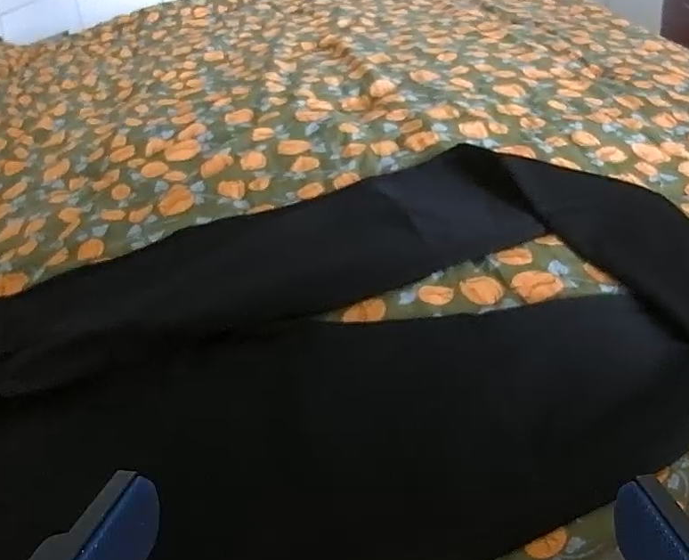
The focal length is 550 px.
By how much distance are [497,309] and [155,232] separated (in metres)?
0.386

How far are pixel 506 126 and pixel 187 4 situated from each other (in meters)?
1.266

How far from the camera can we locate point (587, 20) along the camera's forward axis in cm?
110.2

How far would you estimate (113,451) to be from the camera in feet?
1.176

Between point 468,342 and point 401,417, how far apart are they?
0.275 feet

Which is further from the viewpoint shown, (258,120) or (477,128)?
(258,120)

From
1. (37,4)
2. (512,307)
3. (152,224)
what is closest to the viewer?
(512,307)

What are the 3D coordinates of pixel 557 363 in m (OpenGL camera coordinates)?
(0.154, -0.059, -0.374)

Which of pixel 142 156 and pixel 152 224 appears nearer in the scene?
pixel 152 224

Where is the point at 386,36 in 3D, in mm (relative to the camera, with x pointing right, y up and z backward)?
(80, 500, -1050)

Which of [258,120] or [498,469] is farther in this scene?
[258,120]

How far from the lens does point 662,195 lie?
0.517m

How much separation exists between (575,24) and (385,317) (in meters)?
0.997

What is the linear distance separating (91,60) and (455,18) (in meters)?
0.922

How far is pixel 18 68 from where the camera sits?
127.1cm

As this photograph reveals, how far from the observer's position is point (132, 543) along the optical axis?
0.317ft

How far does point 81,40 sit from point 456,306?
5.075 feet

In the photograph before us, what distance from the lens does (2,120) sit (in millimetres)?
996

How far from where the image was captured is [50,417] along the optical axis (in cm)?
38.9

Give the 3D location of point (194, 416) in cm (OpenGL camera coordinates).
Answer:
(-10.9, -9.6, -37.7)

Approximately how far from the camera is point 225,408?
14.93 inches

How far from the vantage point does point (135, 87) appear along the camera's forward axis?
41.04 inches

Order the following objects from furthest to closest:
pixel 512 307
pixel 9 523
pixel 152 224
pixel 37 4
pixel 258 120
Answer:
pixel 37 4, pixel 258 120, pixel 152 224, pixel 512 307, pixel 9 523
